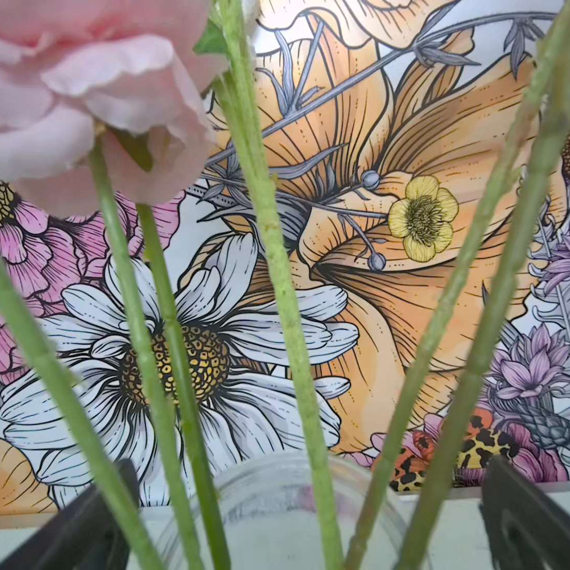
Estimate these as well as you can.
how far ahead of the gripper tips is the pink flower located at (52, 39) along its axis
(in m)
0.023 m.
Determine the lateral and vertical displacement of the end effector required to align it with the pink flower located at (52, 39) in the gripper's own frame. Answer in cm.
5.1 cm to the left / 9.7 cm up.
